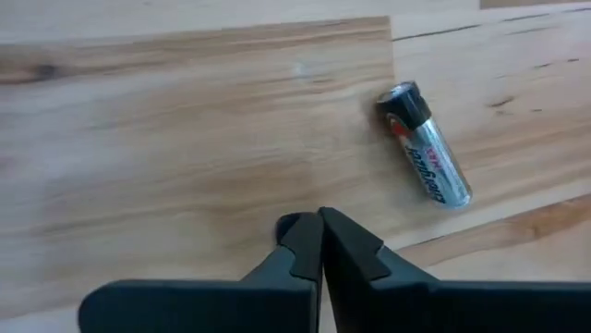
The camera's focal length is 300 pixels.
What distance separates the silvery battery at (x=424, y=155) from the camera in meters? Digits only. 0.11
What's the straight distance from the silvery battery at (x=424, y=155) over to point (x=177, y=159) in meters? Digits only. 0.08
How far is it from point (x=192, y=240) over to point (x=131, y=224) in meters? Digits only. 0.02
